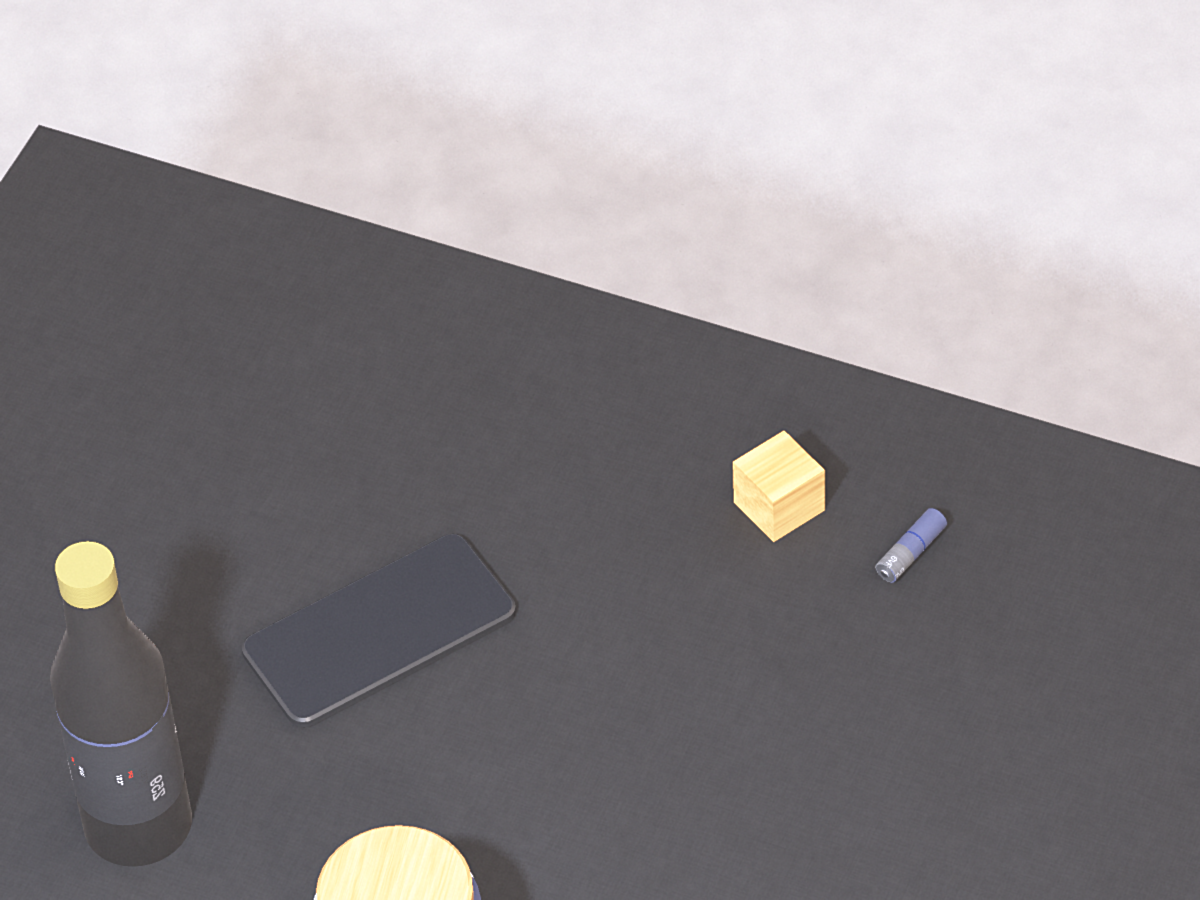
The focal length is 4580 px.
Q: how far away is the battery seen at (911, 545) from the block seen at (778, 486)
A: About 0.08 metres
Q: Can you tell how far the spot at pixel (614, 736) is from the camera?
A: About 2.54 metres
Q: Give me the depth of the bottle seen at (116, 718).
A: About 2.39 metres
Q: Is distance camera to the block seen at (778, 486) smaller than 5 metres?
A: Yes
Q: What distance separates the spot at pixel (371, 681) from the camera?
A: About 2.56 metres
